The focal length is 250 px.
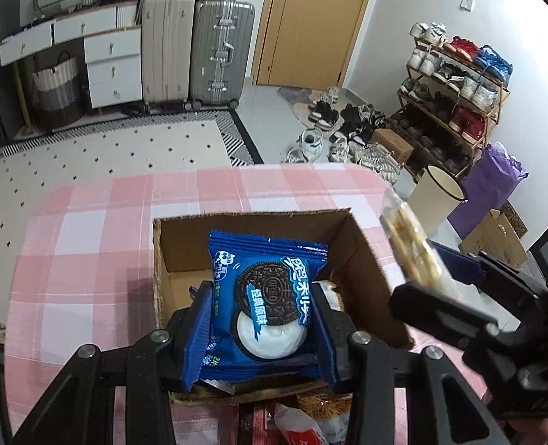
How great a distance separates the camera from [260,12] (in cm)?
144.5

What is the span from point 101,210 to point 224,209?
194mm

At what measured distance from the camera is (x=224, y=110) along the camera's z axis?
1.52m

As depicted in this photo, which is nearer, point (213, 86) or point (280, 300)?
point (280, 300)

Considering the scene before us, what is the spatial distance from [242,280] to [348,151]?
146.1cm

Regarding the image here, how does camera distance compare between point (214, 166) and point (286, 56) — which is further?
point (286, 56)

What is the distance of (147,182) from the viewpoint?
0.37m

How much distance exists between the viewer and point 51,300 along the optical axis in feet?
0.70

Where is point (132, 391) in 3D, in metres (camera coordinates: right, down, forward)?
(-0.038, 0.046, 0.050)

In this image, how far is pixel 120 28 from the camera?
0.88 metres

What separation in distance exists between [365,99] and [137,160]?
200.6 centimetres

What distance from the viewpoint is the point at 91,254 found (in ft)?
0.89

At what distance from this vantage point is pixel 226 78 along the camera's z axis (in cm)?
137.3

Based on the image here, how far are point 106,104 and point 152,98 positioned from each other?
1.002 ft

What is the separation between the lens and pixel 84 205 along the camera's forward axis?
315 millimetres

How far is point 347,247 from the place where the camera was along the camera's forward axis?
0.27m

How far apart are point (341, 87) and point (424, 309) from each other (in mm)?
2631

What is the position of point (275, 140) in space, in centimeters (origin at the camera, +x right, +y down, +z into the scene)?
(0.8, -46.0, 137.5)

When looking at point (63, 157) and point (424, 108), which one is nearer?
point (63, 157)

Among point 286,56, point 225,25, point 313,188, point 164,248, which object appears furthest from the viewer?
point 286,56

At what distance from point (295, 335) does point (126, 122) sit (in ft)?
5.18

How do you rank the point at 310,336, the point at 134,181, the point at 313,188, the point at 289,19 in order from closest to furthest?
1. the point at 310,336
2. the point at 134,181
3. the point at 313,188
4. the point at 289,19

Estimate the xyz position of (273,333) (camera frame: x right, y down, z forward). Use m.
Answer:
(0.000, 0.048, 0.103)
